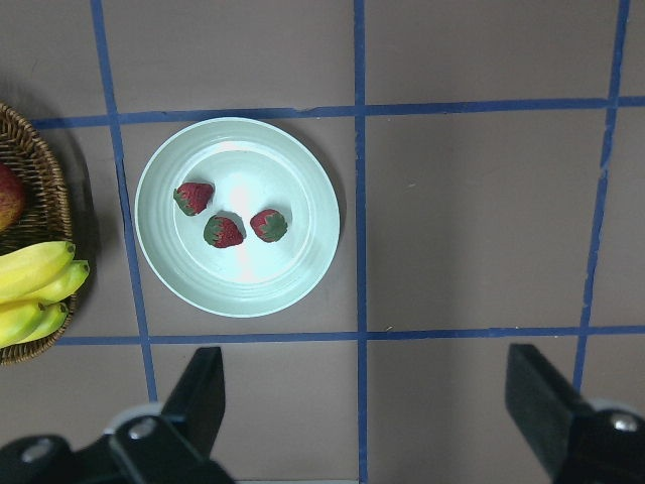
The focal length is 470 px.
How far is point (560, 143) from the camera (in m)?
0.455
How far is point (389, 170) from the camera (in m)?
0.465
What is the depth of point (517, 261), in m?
0.488
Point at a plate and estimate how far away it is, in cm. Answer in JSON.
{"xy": [258, 168], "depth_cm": 46.1}
